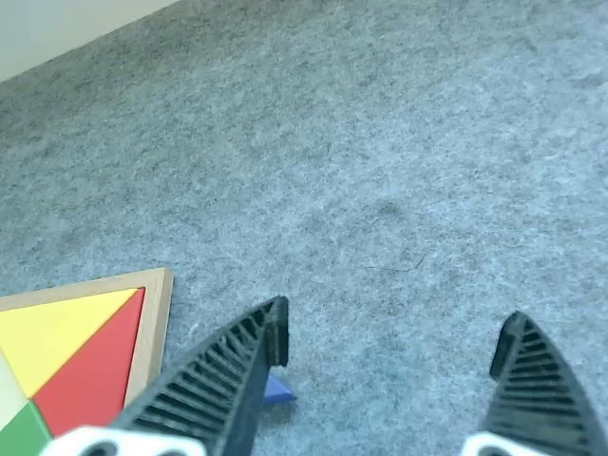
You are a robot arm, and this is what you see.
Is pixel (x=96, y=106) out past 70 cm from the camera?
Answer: no
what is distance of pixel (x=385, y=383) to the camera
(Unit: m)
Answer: From the lens, pixel (x=385, y=383) is about 0.167 m away.
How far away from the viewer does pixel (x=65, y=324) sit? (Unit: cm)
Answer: The depth of pixel (x=65, y=324) is 21.3 cm.
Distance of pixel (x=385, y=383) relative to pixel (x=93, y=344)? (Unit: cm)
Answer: A string stretched from pixel (x=93, y=344) to pixel (x=385, y=383) would measure 13.6 cm.
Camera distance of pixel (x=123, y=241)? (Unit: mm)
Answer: From where the picture was taken, pixel (x=123, y=241) is about 246 mm away.
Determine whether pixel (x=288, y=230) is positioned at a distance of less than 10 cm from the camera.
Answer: no
